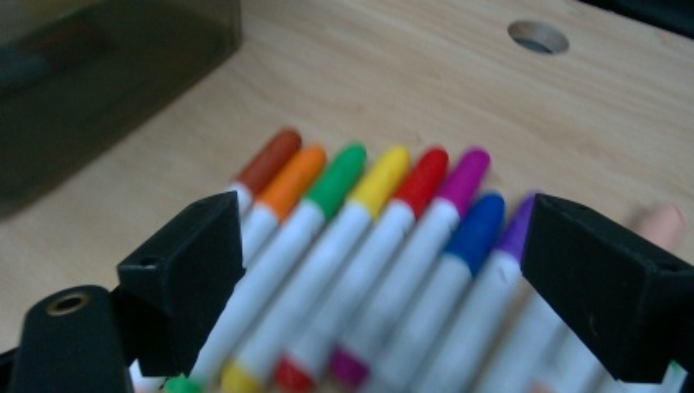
- Checking: how far is the box at pixel <99, 74> from my camera right now? No need to be exact.
- 0.17 metres
- Guess how far pixel <645, 215> is from the lens. No need to be exact.
- 0.19 metres
- Check: pixel <297, 241> nearer than 0.07 metres to camera?
- no
- From the box at pixel <99, 74>, how far is pixel <297, 241>? No need to be exact.
- 0.13 metres
- Depth estimate for pixel <621, 375>, please. No need to be exact.
- 0.06 metres
- What's the distance between pixel <370, 133> and pixel <450, 325>? No need to be exact.
- 0.12 metres
